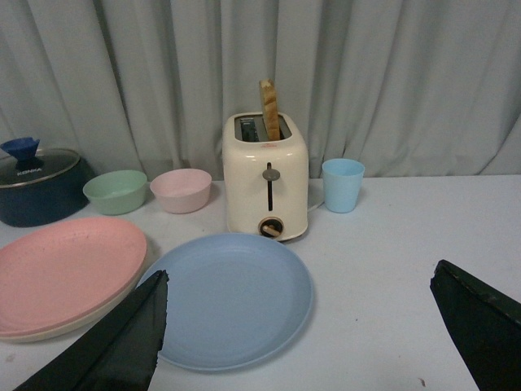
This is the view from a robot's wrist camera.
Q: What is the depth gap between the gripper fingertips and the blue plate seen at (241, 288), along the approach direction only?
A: 24.3 centimeters
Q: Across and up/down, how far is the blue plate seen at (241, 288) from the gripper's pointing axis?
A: left by 3.5 centimeters, down by 25.4 centimeters
